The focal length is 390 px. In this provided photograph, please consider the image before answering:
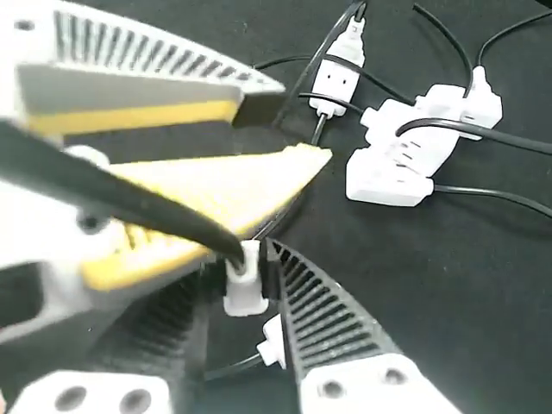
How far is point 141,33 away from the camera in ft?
0.352

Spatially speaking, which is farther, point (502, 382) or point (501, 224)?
point (501, 224)

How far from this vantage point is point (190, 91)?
0.363ft

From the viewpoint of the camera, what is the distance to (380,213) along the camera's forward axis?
261mm

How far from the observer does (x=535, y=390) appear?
0.720 ft

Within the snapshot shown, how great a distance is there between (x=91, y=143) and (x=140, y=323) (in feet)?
0.699

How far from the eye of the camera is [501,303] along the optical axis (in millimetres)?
240

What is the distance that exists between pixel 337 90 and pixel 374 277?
0.137 m

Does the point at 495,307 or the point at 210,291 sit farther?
the point at 495,307

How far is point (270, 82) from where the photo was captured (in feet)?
0.392

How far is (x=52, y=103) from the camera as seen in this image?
98 millimetres

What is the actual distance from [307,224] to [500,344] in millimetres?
132

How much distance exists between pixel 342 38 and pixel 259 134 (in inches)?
3.47

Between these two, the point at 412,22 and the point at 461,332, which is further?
the point at 412,22

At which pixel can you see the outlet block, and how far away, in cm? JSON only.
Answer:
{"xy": [405, 155], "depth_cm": 24.6}

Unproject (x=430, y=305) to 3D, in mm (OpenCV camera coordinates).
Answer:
(96, 63, 236)

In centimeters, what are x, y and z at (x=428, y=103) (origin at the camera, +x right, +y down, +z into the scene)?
(11.1, -6.9, 27.9)

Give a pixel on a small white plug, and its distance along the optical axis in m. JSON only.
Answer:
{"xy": [246, 289], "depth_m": 0.123}

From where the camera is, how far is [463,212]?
265mm
